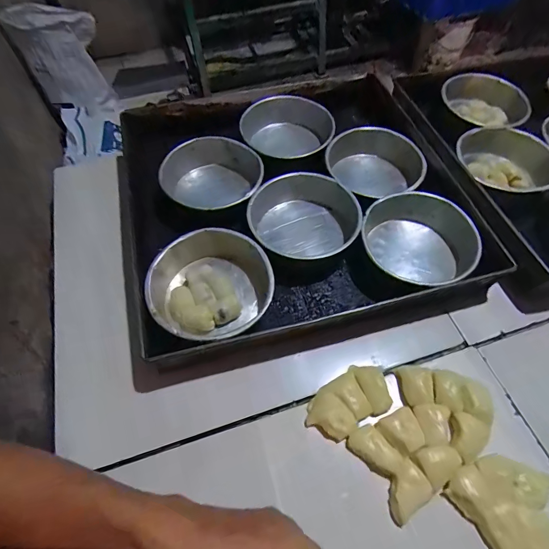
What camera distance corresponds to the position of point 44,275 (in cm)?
115.6

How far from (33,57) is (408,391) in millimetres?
1928

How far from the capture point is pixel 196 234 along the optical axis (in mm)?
488

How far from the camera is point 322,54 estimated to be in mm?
2416

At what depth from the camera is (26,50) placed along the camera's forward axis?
1492mm

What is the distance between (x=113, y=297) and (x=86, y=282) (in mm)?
139

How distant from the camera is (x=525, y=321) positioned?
0.47 metres

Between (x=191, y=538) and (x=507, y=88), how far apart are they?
34.51 inches

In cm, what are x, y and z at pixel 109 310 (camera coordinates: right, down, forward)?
(-79.8, 17.6, 173.2)

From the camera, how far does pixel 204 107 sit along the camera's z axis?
0.63 metres

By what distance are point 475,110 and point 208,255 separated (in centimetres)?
59.3

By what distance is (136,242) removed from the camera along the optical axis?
46.7 cm

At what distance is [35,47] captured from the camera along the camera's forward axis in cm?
146.2

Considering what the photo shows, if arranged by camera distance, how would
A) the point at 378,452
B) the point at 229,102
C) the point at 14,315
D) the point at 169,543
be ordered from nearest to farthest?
the point at 169,543, the point at 378,452, the point at 229,102, the point at 14,315

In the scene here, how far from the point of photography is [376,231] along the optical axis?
0.54 m

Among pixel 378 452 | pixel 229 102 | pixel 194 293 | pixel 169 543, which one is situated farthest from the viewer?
pixel 229 102

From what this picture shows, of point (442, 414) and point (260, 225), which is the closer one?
point (442, 414)

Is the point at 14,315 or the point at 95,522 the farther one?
the point at 14,315

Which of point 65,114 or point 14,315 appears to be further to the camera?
point 65,114

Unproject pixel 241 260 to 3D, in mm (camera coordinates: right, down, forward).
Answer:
(-49, -20, 527)

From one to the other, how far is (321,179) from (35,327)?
35.09 inches

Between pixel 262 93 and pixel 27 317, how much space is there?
0.84 m

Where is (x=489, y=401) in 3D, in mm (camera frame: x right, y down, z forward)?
(235, 139, 392)
